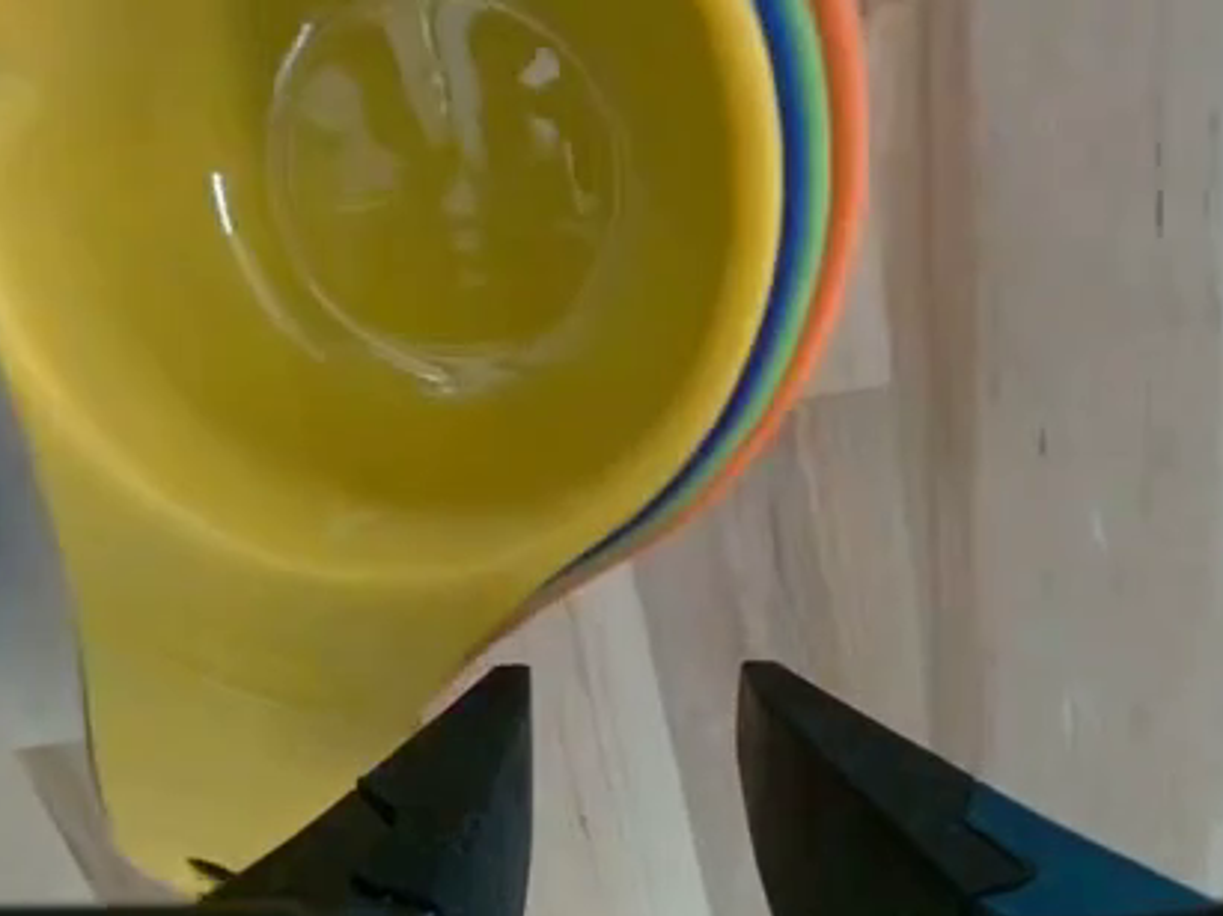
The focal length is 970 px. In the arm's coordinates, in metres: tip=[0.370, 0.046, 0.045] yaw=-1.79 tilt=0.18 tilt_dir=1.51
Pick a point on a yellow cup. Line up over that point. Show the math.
Yellow cup: pixel (361, 233)
Spot straight below the gripper: (676, 531)
Gap right in the image ≈ -0.042 m
Gap up in the image ≈ 0.047 m
Image right, in the arm's axes = (cos(yaw), sin(yaw)) = (cos(-1.79), sin(-1.79)) = (-0.217, -0.976)
Image up, in the arm's axes = (-sin(yaw), cos(yaw)) = (0.976, -0.217)
Move = gap right × image right + gap up × image up = -0.042 × (-0.217, -0.976) + 0.047 × (0.976, -0.217) = (0.055, 0.031) m
Goal = tip + move = (0.370, 0.046) + (0.055, 0.031) = (0.425, 0.077) m
Distance to move = √(0.055² + 0.031²) = 0.063 m
Already lined up (within 0.02 m)? 0.063 ≥ 0.02, so no
